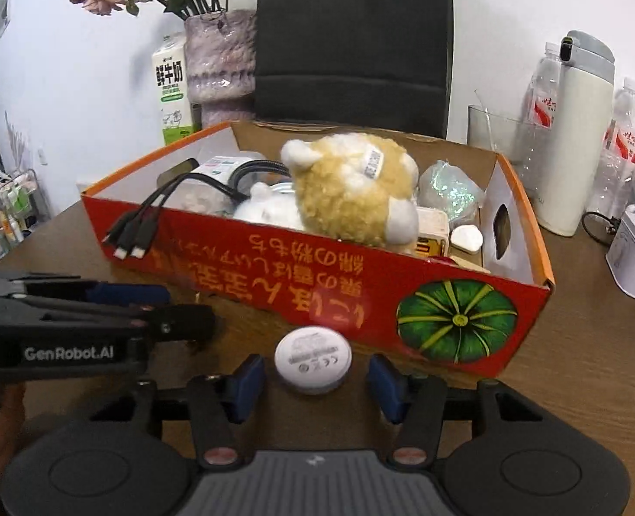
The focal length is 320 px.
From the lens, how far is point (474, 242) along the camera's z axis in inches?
9.78

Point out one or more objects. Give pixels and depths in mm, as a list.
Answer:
- round white disc (313, 359): 161 mm
- red box (273, 272): 167 mm

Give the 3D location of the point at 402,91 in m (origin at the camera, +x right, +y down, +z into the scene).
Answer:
(0.096, -0.193, 0.325)

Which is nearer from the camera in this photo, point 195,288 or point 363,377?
point 363,377

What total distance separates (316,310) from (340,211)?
0.221 ft

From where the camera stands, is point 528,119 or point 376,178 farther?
point 528,119

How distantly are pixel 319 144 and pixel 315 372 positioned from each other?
10.7 cm

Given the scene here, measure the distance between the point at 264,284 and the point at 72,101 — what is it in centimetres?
111.2

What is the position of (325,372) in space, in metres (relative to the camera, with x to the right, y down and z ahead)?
(0.004, 0.057, 0.154)

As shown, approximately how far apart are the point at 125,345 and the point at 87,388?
10.0 cm

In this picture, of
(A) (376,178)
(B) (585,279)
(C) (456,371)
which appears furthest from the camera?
(B) (585,279)

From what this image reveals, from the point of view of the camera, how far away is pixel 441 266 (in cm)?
12.6

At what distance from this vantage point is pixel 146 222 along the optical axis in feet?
0.52

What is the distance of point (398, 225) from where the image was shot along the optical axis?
125 mm

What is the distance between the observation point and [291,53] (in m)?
0.35

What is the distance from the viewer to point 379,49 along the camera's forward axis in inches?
12.25

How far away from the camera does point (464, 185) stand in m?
0.26

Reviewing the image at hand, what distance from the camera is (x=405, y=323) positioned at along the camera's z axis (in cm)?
15.3
